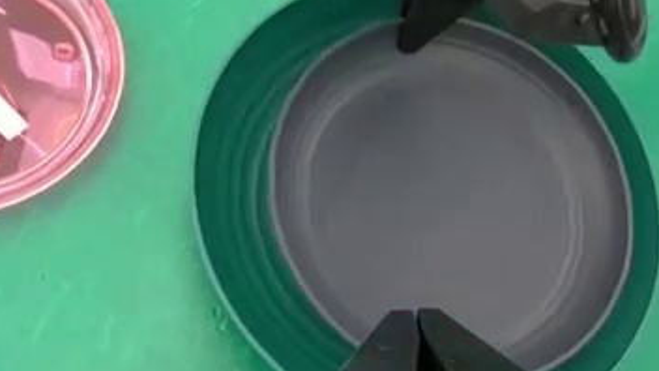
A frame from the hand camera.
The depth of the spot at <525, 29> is 9.6 inches.
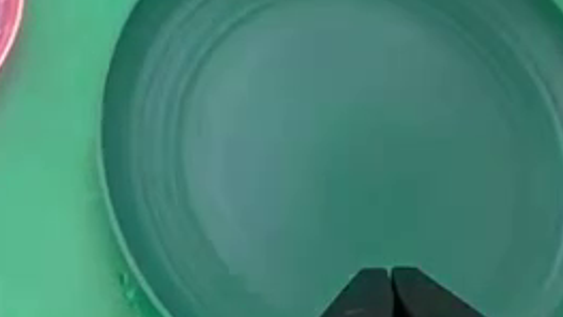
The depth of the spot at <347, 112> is 14.0 inches.
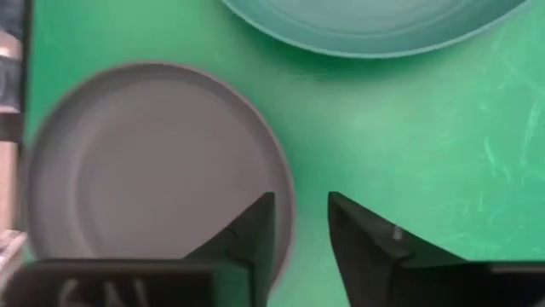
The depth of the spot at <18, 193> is 8.6 inches.
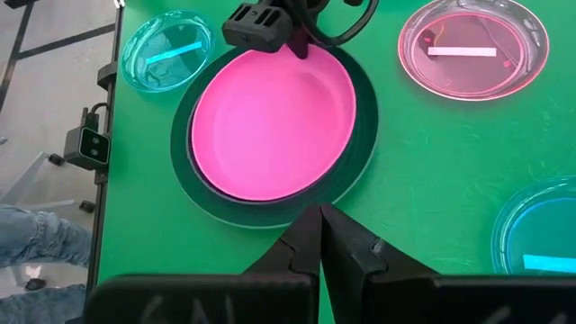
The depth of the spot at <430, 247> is 11.0 inches.
